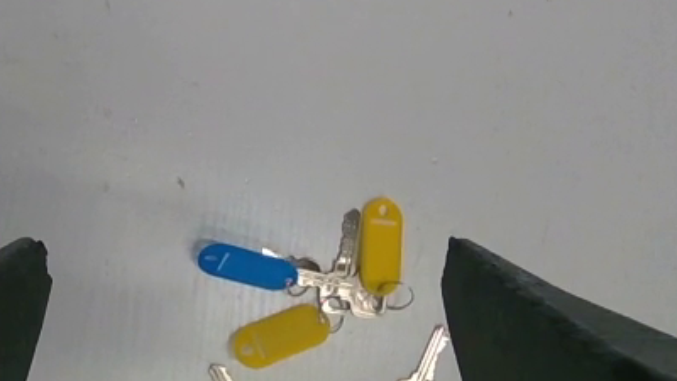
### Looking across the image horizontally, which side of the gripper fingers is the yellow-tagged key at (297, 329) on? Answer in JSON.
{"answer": "right"}

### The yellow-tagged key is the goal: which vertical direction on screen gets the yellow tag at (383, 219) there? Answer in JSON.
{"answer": "down"}

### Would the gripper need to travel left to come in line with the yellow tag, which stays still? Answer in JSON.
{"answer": false}

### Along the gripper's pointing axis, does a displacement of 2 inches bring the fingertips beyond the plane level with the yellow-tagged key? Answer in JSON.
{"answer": false}

